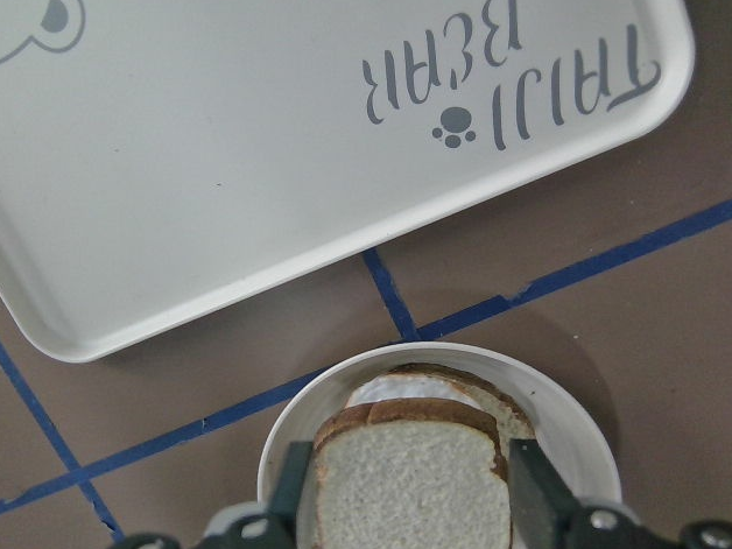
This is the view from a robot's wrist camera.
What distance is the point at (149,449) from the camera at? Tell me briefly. Depth: 34.5 cm.
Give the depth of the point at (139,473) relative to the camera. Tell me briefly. Roughly 35.1 cm from the viewpoint.
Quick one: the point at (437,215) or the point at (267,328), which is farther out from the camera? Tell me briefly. The point at (267,328) lies farther out.
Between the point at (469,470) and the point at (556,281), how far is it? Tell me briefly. Straight line: 10.6 cm.
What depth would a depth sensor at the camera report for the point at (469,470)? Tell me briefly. Around 26.5 cm.
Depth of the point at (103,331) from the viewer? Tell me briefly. Close to 32.4 cm.
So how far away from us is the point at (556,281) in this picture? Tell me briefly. I'd estimate 28.4 cm.
